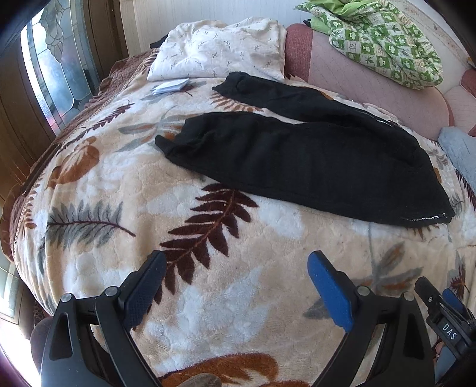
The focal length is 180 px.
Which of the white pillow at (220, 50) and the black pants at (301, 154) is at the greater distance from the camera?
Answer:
the white pillow
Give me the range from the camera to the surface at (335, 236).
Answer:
0.170 m
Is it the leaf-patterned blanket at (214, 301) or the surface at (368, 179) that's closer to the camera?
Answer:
the leaf-patterned blanket at (214, 301)
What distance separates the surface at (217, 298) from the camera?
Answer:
0.137 m
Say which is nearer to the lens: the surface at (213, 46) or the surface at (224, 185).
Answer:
the surface at (224, 185)
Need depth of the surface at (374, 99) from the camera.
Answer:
0.397 m
